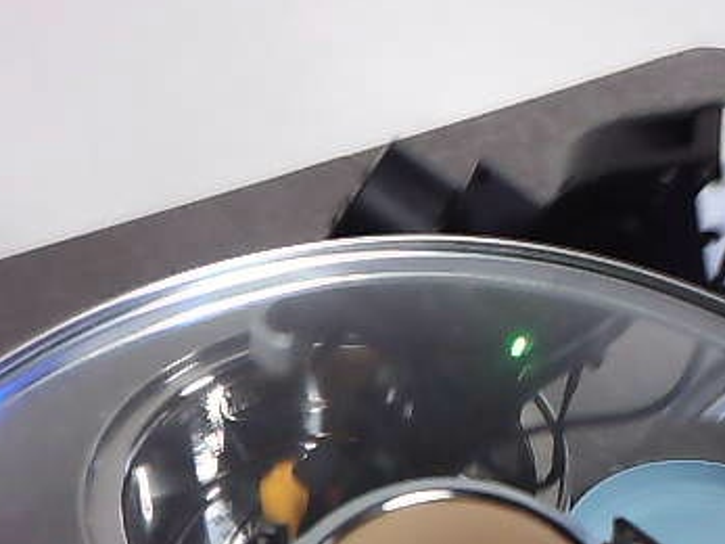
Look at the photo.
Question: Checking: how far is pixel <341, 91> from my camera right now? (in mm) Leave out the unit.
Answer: 987

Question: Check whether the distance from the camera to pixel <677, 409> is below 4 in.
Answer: No

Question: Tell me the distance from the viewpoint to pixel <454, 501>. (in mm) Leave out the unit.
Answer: 107

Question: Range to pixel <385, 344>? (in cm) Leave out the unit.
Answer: 21.0

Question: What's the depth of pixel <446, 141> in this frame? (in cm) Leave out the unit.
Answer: 104.4

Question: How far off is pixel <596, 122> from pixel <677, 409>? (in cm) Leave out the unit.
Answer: 90.6

